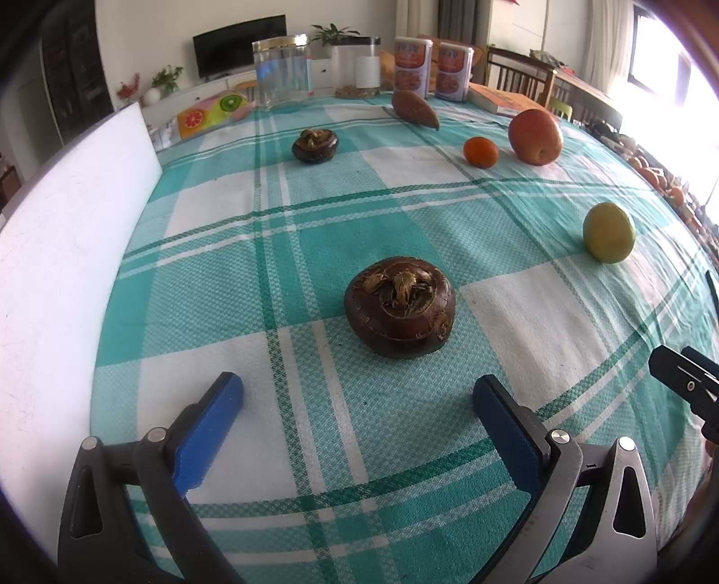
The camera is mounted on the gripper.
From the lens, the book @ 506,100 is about 386 millimetres away.
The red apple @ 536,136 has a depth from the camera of 215 millimetres.
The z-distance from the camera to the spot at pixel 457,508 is 80 millimetres.
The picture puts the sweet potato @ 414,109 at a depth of 279 millimetres.
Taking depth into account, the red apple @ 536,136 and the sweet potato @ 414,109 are 149 millimetres apart.
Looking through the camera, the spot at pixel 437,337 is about 108 millimetres away.
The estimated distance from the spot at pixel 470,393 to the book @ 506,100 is 571 millimetres.
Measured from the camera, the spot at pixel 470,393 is 109 millimetres away.
